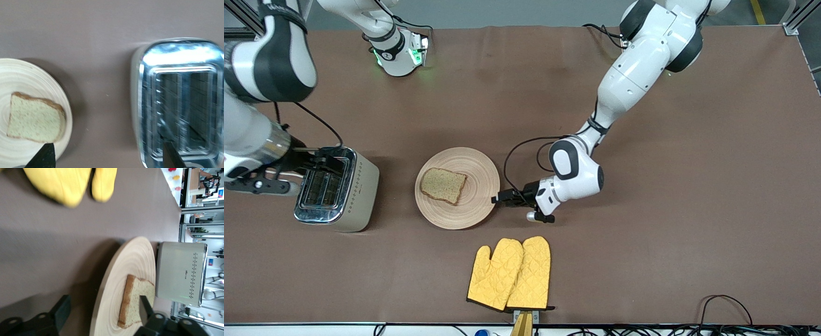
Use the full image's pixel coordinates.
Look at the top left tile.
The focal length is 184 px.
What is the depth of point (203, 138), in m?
0.337
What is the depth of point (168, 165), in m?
0.130
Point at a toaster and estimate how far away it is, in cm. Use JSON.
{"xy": [181, 102], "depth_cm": 31.0}
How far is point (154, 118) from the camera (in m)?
0.312
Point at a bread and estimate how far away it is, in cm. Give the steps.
Position in the image: (35, 123)
Edges: (10, 114), (65, 124)
Span in pixels = √((65 - 10)² + (124 - 114)²) = 56 px
True span ≈ 14.5 cm
Distance = focal length · true span / span in pixels = 184 · 14.5 / 56 = 47.6 cm
